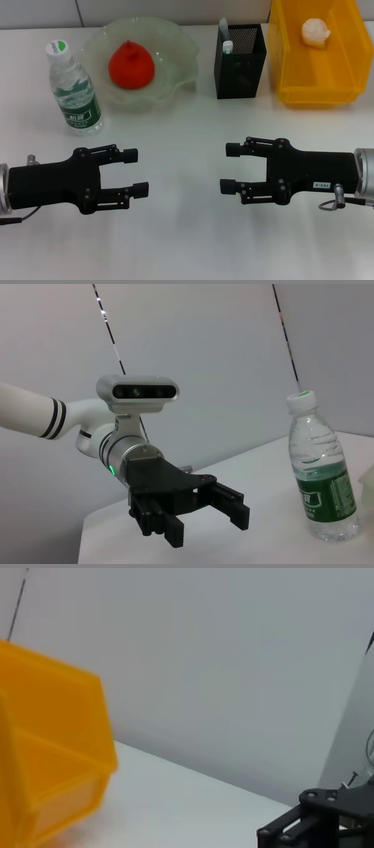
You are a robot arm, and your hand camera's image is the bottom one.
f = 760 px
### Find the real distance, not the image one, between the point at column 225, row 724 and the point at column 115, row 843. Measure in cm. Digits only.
32.0

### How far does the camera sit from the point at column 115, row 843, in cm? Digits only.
60.1

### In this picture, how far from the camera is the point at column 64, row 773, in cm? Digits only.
57.3

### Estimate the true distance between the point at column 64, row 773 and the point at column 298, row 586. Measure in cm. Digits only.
40.5

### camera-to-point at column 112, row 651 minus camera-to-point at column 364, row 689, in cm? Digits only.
-169.5

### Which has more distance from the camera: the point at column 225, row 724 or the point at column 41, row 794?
point at column 225, row 724

